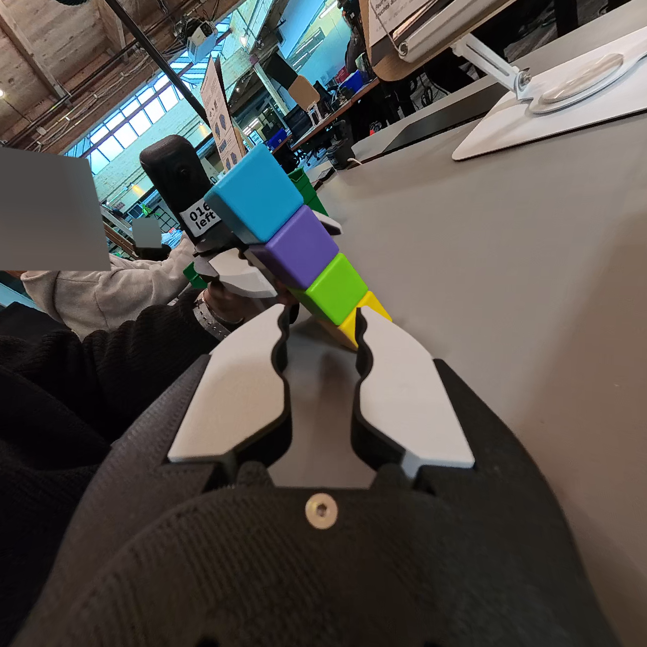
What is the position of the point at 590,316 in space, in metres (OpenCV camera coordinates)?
(0.148, -0.004, 0.151)

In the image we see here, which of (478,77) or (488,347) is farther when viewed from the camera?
(478,77)

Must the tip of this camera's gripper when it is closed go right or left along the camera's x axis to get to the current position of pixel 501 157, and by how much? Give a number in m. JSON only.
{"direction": "right", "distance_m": 0.200}

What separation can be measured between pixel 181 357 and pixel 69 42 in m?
6.26

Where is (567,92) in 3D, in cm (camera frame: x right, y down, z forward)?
(25.6, -24.2, 28.4)

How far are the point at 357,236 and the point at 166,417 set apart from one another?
1.255 ft

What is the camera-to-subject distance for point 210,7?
4918mm

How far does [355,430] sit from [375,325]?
0.05 m

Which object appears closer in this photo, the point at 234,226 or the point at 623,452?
the point at 623,452

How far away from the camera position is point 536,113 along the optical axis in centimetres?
30.6

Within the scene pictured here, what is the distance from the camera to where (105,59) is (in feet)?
14.50

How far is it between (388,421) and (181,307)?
35.1 cm

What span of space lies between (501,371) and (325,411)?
0.13m

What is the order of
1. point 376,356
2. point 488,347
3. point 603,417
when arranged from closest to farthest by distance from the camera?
point 376,356 < point 603,417 < point 488,347

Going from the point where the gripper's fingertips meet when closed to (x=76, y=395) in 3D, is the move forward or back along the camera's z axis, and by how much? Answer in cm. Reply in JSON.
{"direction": "forward", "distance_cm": 18.5}

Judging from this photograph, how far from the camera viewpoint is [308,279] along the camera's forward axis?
0.19 metres

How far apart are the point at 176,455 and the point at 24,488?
26.3cm

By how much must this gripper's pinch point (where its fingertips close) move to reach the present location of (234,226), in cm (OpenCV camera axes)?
(-5.9, -5.7, 3.4)

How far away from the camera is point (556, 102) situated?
0.950 feet

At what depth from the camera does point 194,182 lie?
0.25m

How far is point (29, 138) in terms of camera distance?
4.24m

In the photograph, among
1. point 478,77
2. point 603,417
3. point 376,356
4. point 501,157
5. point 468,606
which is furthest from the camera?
point 478,77

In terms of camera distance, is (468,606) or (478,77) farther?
(478,77)

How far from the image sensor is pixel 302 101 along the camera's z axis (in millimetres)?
2481

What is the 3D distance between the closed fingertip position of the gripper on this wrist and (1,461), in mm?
284

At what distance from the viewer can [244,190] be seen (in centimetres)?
15.8

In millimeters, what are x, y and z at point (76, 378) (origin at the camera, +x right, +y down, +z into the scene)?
(-304, 68, 334)
